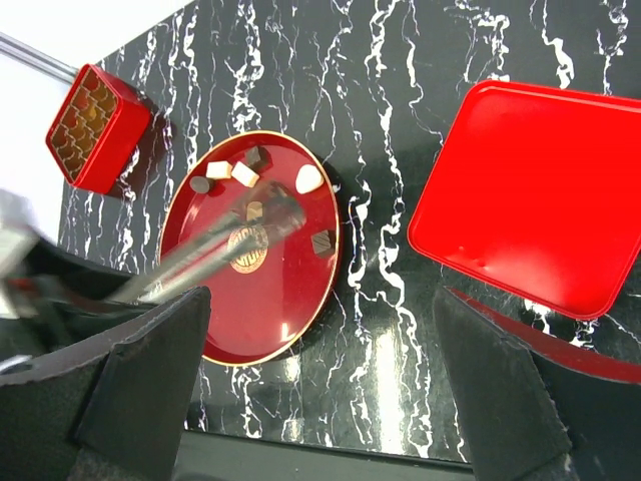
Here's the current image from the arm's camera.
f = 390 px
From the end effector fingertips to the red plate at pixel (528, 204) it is 11 inches.
